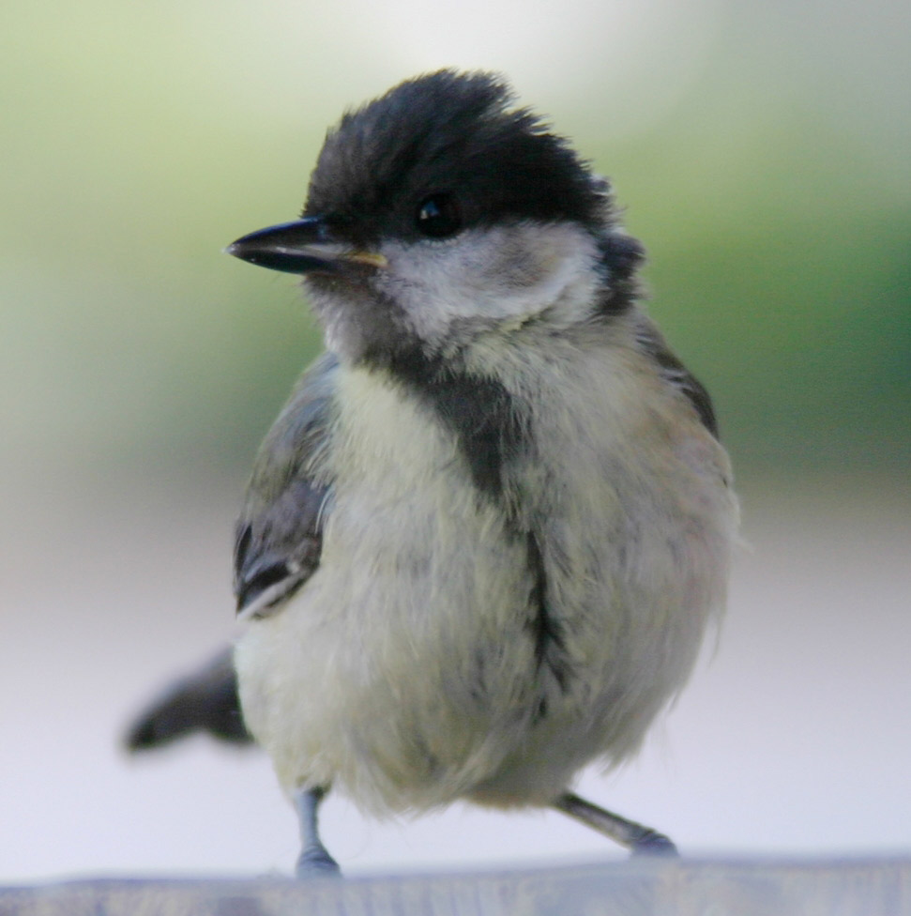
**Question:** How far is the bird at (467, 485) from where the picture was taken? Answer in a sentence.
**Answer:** It's roughly 17.0 cm from the lens.

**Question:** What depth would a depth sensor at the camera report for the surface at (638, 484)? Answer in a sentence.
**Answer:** It's roughly 17.3 cm from the lens.

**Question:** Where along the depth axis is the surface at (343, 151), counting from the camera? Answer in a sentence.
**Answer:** The camera is 17.2 cm from the surface at (343, 151).

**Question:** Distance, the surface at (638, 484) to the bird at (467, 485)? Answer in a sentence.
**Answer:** They're about 1.5 cm apart.

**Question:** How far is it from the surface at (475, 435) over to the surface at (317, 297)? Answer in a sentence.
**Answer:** They're about 1.9 cm apart.

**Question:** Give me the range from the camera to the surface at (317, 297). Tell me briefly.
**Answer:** 17.6 cm from the camera.

